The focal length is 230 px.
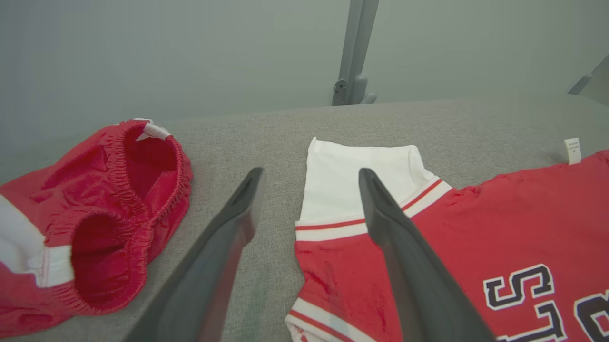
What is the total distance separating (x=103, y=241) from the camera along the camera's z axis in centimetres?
17.0

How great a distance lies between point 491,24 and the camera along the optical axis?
1.997 feet

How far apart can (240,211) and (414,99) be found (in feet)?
2.656

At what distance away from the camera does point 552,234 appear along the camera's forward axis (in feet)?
0.682

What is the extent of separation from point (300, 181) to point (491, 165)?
0.227 m

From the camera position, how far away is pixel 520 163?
0.273 metres

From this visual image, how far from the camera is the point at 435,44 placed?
2.057 ft

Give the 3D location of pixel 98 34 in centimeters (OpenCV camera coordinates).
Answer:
(-40.7, -25.7, 44.2)

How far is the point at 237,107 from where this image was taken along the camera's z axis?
634 mm

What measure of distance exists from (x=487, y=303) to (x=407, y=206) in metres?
0.094

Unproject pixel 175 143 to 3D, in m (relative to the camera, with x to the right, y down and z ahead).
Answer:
(-0.109, -0.017, 0.198)

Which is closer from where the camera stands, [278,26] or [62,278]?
[62,278]

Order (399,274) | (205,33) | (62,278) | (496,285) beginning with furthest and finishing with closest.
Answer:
(205,33)
(496,285)
(62,278)
(399,274)

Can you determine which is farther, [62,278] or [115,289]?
[115,289]

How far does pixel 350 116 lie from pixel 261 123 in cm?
12.7

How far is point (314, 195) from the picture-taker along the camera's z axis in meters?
0.226

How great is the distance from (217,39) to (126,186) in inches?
16.98

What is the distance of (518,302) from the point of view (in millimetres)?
171

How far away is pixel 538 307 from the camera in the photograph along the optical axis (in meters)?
0.169

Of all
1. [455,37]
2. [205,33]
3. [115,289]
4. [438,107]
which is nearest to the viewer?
[115,289]

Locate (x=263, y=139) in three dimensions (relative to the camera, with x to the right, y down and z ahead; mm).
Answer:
(-48, -29, 286)

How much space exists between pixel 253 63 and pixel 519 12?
731 millimetres

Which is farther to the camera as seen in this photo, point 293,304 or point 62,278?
point 293,304
